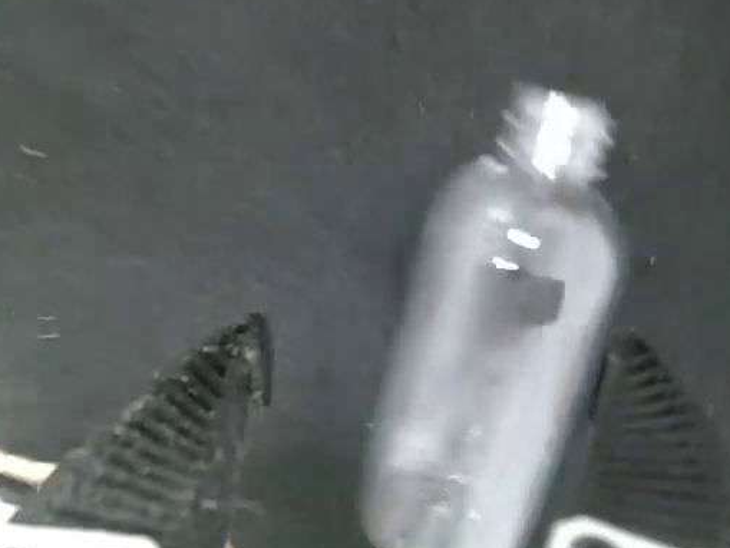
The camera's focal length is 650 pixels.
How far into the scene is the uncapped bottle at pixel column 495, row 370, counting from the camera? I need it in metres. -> The uncapped bottle at pixel column 495, row 370 sits about 0.179 m away.
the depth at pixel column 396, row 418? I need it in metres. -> It's roughly 0.185 m from the lens.
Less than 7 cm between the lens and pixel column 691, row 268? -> No.
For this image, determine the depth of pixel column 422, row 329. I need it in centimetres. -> Depth: 17.5 cm.
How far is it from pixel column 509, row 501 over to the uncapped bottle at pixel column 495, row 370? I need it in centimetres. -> The distance is about 4.2 cm.
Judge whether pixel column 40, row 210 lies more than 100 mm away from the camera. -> Yes.
